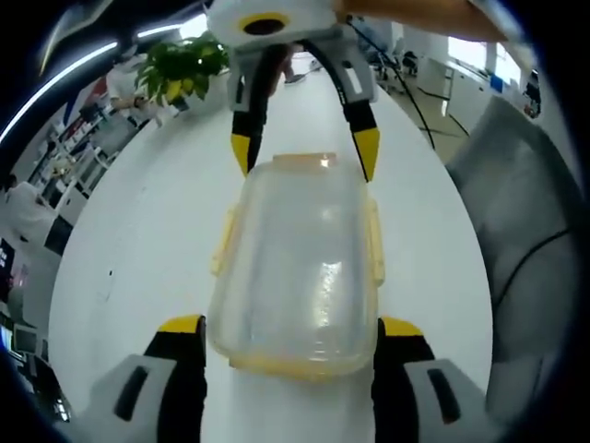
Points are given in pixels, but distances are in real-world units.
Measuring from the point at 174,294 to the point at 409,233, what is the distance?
0.290 meters

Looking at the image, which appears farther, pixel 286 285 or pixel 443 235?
pixel 443 235

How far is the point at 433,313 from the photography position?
0.461 feet

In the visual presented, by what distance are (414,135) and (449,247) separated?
0.239 m

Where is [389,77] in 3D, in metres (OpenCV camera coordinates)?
(1.545, -2.366, 2.064)

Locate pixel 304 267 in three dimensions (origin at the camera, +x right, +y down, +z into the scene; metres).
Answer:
(0.010, 0.029, 0.145)

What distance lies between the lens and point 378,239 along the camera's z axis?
124 millimetres

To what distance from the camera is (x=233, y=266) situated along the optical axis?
141mm

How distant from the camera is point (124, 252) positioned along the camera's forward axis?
0.260 metres

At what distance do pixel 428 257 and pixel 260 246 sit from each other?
6.93 inches

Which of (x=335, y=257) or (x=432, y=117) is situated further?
(x=432, y=117)

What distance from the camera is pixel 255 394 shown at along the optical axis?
0.131 m

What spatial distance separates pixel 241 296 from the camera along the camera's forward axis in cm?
13.3

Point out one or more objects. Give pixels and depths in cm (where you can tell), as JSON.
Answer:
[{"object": "white bench", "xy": [138, 249], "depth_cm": 25.5}, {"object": "clear container", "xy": [297, 264]}]

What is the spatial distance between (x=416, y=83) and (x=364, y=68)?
363.6 centimetres

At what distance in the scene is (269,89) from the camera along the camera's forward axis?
139 millimetres

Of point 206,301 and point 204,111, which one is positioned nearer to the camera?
point 206,301

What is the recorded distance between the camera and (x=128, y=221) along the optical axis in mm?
305
